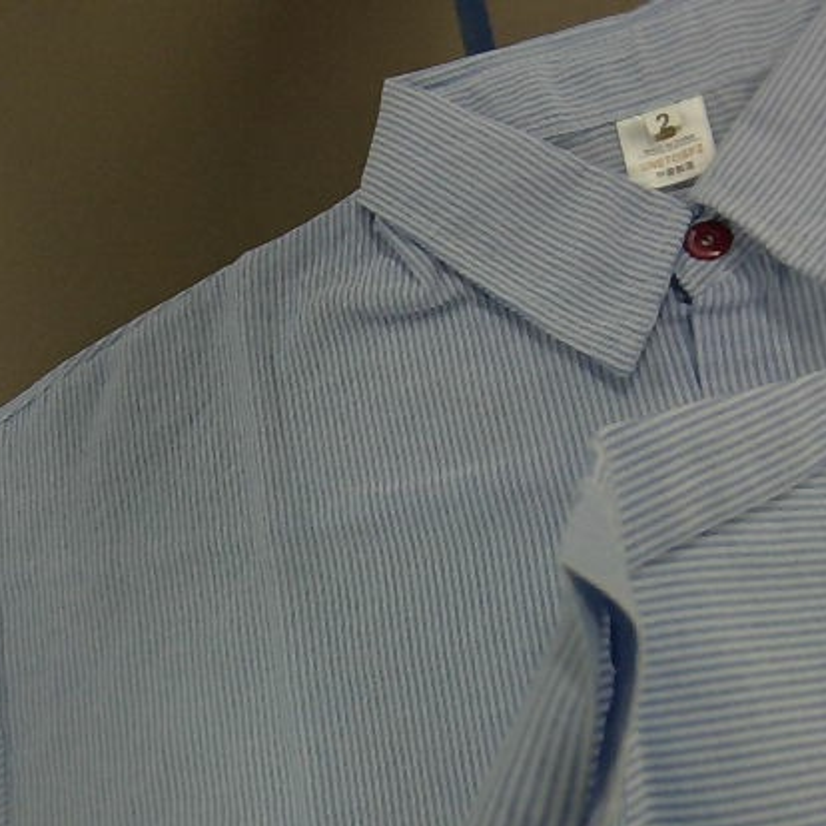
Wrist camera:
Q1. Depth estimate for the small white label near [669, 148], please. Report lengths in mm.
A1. Around 278 millimeters

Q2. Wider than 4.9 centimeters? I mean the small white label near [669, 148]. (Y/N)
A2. N

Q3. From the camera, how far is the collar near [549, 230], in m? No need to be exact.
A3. Around 0.28 meters

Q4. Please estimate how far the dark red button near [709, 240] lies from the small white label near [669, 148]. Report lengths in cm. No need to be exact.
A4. Around 3 centimeters

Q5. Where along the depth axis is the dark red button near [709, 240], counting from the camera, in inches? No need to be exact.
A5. Around 10 inches

